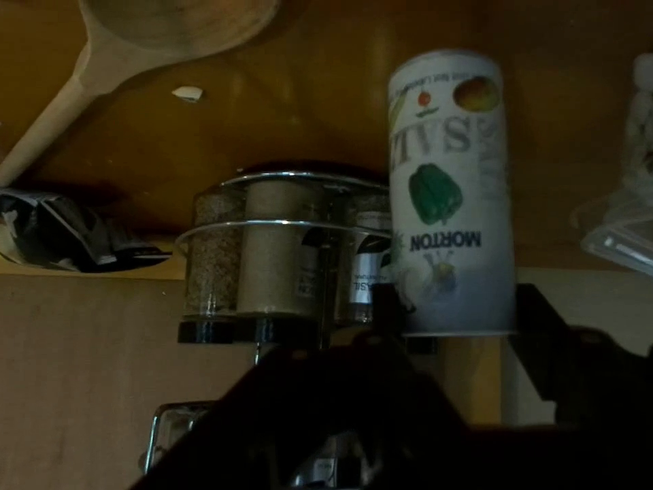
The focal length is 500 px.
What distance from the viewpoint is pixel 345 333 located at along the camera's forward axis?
0.274 meters

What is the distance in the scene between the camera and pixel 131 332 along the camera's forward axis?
1.439 ft

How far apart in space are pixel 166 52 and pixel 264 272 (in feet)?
0.378

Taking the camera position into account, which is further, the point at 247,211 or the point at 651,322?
the point at 651,322

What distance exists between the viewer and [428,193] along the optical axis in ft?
0.505

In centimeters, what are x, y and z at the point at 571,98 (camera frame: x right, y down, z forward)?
(10.5, -6.3, 20.8)

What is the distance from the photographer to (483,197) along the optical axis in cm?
15.2

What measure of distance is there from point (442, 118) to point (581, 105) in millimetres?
98

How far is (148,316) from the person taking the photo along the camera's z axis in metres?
0.441

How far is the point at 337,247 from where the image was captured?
0.917ft

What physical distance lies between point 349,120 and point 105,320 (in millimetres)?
309

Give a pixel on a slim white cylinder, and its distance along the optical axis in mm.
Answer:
[451,184], 151 mm

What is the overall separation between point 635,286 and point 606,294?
0.031 m

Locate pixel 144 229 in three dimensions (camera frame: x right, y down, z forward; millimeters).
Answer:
(-161, -14, 458)

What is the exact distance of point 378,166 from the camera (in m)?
0.290

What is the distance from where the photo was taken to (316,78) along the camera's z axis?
21.3 centimetres

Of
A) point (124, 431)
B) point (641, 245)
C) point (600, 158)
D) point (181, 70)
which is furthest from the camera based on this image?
point (124, 431)

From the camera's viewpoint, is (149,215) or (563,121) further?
(149,215)
